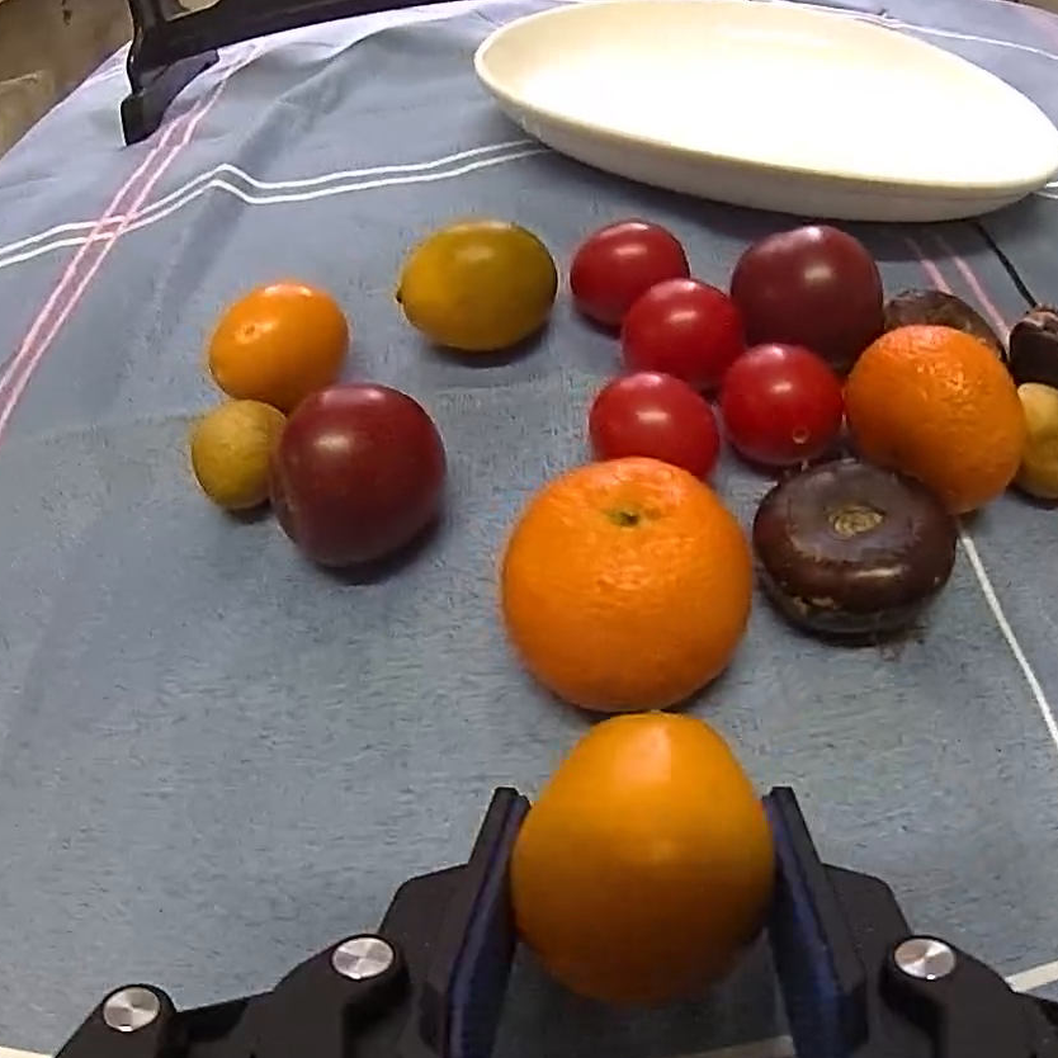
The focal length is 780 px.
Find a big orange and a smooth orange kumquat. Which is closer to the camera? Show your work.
Big orange: pixel (627, 582), depth: about 12.5 cm
Smooth orange kumquat: pixel (642, 859), depth: about 9.2 cm
Comparison: 9.2 < 12.5
Closer: smooth orange kumquat
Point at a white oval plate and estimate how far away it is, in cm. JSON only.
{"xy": [766, 104], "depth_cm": 30.3}
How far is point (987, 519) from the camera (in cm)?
18.1
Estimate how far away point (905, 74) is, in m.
0.324
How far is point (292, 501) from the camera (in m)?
0.142
